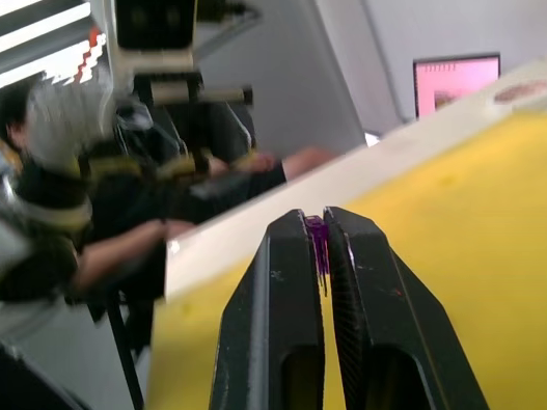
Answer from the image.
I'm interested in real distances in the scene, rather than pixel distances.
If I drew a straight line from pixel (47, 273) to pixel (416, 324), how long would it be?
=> Approx. 0.367 meters.
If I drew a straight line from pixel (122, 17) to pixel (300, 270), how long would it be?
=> Approx. 0.192 meters.
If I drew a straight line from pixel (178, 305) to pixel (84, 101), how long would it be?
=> Approx. 0.253 meters.
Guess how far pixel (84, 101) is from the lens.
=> Approx. 0.284 meters.
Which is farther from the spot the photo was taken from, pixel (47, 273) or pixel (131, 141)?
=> Pixel (47, 273).
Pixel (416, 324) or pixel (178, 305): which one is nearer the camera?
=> Pixel (416, 324).
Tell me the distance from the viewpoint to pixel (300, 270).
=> Approx. 0.071 meters.
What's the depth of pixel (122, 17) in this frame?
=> Approx. 0.206 meters.
